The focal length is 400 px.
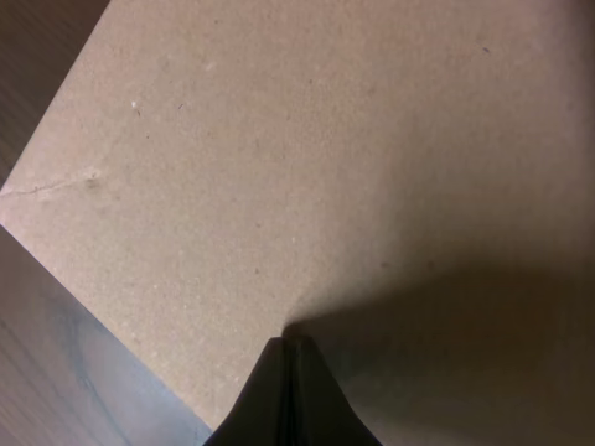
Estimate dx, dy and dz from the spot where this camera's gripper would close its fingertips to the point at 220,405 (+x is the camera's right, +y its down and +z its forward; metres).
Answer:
(-0.017, 0.011, 0.004)

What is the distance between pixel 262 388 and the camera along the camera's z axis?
0.231 ft

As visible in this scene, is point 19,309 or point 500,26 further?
point 19,309

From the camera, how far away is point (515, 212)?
0.268ft

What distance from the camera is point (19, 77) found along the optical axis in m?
0.220

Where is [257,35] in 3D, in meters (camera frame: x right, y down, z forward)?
(-0.009, -0.041, 0.086)

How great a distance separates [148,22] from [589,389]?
0.407ft

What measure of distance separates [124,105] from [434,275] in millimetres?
81

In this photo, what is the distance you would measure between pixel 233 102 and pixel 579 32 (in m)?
0.068

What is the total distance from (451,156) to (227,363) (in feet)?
0.229

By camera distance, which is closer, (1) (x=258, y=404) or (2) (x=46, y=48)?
(1) (x=258, y=404)

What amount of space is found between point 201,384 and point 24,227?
0.063 meters

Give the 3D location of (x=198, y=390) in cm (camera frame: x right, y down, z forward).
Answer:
(-2.5, 4.2, 10.0)

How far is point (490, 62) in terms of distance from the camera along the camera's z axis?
3.09 inches

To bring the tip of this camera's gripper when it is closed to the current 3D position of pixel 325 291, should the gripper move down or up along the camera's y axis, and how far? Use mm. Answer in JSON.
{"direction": "up", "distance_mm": 19}

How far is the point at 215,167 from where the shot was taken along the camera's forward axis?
9.2 cm

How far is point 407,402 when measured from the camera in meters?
0.090

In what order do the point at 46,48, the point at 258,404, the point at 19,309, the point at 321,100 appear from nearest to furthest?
the point at 258,404 < the point at 321,100 < the point at 46,48 < the point at 19,309

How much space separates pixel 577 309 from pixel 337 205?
52 mm

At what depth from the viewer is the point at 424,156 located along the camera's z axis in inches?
3.28

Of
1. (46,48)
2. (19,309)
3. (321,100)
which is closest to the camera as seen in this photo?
(321,100)

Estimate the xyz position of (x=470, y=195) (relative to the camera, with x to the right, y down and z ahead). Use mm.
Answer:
(35, -6, 83)

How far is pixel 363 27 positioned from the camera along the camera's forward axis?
82 mm

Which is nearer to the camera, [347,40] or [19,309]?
[347,40]

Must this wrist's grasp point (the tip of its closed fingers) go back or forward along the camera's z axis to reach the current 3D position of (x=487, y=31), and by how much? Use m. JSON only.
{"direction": "back", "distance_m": 0.017}

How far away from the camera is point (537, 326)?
0.083 metres

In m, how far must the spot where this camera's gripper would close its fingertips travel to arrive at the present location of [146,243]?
0.046
